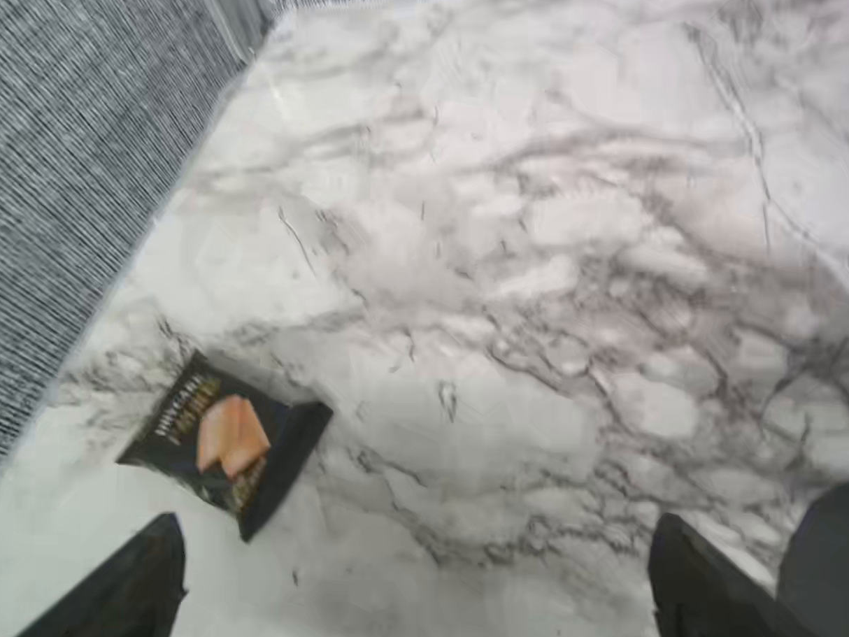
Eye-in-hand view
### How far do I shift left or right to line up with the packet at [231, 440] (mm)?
left: 67

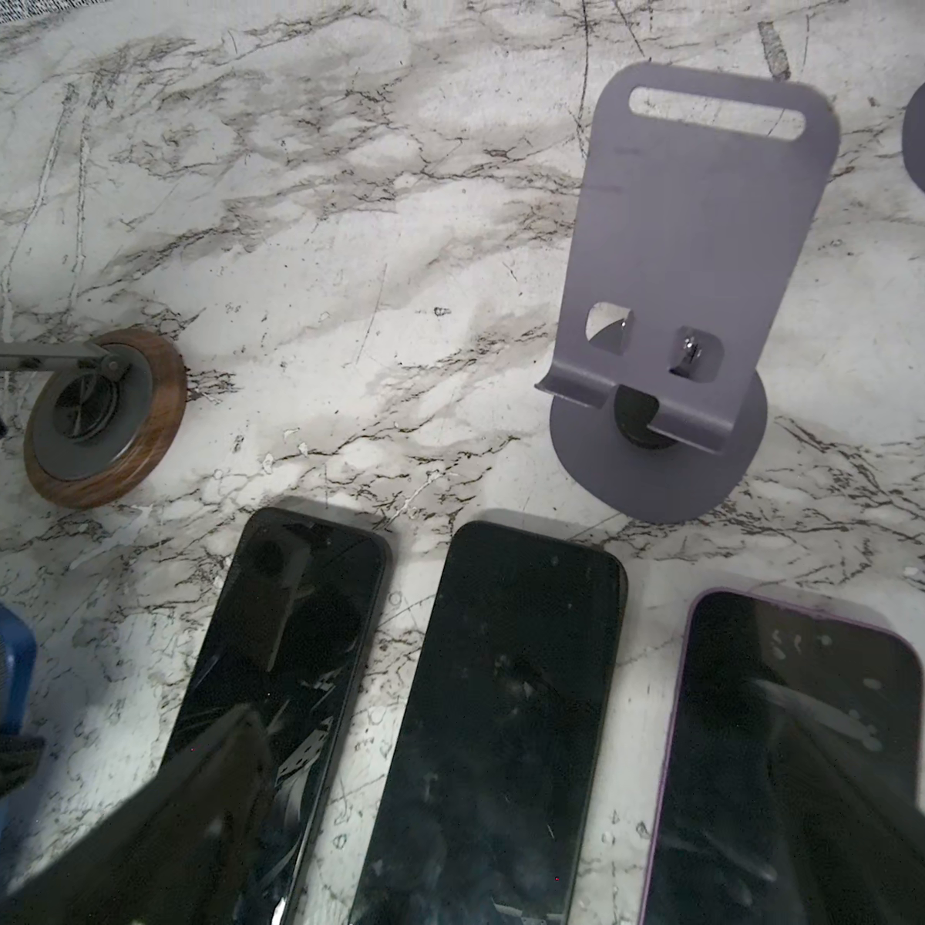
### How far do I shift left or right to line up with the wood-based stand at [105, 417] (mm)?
left: 217

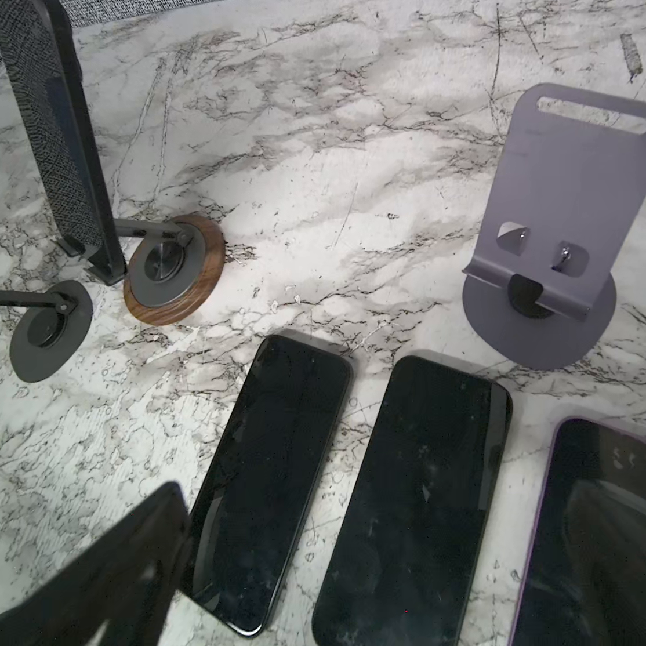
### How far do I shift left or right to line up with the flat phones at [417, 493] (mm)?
right: 18

